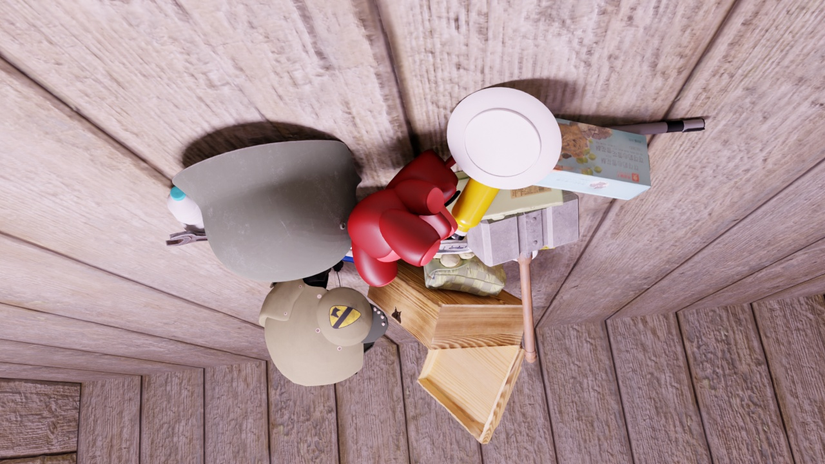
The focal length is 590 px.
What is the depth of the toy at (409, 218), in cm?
77.8
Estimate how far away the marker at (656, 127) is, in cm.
78.8
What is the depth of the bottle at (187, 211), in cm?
85.5
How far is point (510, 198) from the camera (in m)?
0.838
